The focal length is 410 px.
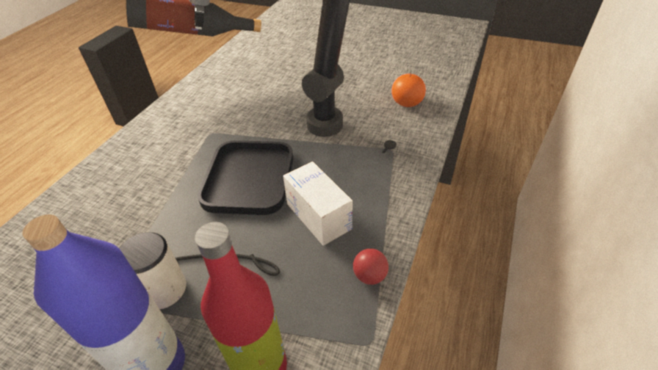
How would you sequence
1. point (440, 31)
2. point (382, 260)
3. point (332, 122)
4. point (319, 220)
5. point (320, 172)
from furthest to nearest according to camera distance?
point (440, 31), point (332, 122), point (320, 172), point (319, 220), point (382, 260)

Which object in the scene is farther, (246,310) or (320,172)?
(320,172)

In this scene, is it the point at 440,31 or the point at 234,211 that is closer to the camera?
the point at 234,211

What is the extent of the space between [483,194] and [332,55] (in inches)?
50.02

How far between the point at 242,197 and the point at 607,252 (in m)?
0.657

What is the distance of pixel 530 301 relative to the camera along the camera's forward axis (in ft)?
3.655

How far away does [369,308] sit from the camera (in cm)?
64.3

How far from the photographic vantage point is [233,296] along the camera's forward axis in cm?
41.4

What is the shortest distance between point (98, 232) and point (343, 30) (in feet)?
1.957

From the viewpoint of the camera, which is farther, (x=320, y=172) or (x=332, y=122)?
(x=332, y=122)

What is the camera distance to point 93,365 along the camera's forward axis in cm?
59.4

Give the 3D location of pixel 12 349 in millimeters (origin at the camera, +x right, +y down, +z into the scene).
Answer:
(-472, 245, 615)

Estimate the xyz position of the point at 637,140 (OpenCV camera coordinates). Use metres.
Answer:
(0.519, -0.075, 0.693)

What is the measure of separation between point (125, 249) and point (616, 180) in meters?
0.830

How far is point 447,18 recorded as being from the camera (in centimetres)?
137.8

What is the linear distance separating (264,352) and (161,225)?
0.396 meters

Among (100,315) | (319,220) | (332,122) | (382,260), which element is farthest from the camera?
(332,122)

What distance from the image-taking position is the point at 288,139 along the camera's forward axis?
0.949 metres

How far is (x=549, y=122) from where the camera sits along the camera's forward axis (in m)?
2.200

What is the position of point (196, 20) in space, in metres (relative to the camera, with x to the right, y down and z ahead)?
(-0.294, -0.364, 0.913)

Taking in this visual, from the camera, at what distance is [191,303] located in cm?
65.8

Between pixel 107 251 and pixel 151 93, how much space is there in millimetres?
2143

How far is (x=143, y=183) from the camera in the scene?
860 millimetres
